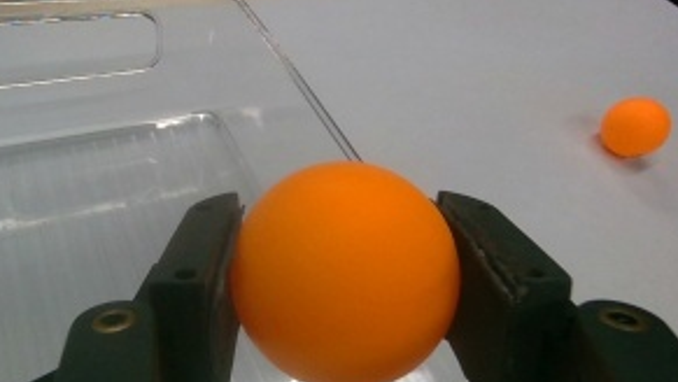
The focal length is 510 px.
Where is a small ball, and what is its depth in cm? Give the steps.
Location: (634, 126)
Endpoints: (636, 101), (636, 157)
Apparent size = 157 - 101 = 56 px
True size ≈ 3.7 cm
Distance = focal length * true size / apparent size = 510 * 3.7 / 56 = 33.7 cm
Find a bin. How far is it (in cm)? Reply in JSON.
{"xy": [29, 203], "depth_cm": 23.7}
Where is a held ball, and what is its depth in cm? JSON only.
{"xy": [343, 273], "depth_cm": 6.9}
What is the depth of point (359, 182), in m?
0.08
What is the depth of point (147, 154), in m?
0.27
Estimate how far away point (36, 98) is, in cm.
24.4
